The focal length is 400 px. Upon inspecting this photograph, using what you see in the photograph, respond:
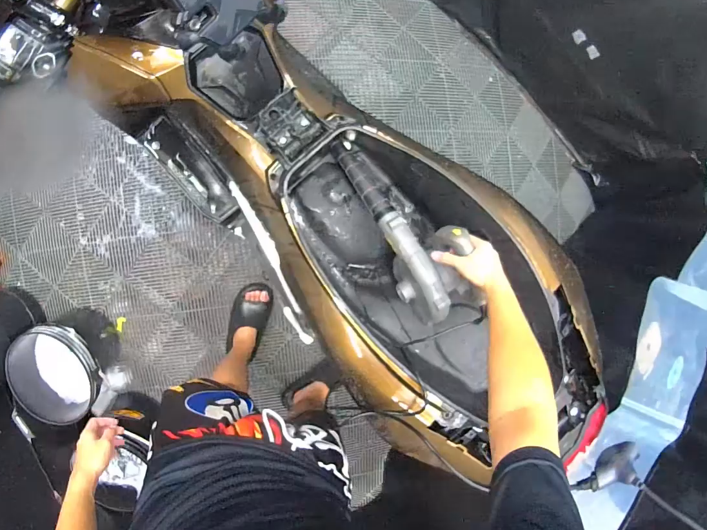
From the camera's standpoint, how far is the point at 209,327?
1.35 m

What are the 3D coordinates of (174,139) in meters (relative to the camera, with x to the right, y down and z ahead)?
(-0.458, -0.331, 0.928)

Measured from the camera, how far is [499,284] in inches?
23.88

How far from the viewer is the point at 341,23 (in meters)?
1.32

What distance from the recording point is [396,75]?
1.40m

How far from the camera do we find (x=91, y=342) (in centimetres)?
120.3

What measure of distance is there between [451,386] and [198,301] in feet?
3.10

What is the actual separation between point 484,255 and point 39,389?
134.0cm

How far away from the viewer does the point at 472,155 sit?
1537mm

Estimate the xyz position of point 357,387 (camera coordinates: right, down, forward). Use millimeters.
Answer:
(11, 217, 687)

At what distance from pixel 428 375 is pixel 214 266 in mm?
860

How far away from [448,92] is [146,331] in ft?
4.87

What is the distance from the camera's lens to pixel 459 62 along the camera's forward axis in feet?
4.84

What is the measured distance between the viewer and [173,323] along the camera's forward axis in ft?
4.28

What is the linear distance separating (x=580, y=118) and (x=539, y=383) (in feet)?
5.45

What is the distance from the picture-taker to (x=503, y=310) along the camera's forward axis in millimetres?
561

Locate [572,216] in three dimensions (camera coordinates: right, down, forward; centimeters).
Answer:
(111.5, -23.2, 177.5)
